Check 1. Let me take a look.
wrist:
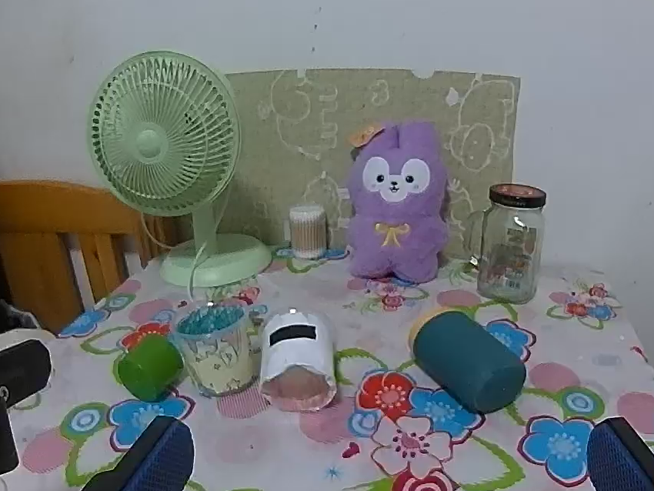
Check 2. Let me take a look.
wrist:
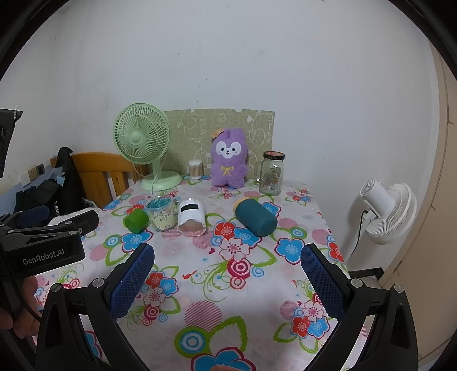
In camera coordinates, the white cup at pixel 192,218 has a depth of 37.6 cm.
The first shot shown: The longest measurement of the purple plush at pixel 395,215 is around 22.0 cm.
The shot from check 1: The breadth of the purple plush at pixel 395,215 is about 13.4 cm.
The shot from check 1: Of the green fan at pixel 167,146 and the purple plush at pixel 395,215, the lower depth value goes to the green fan.
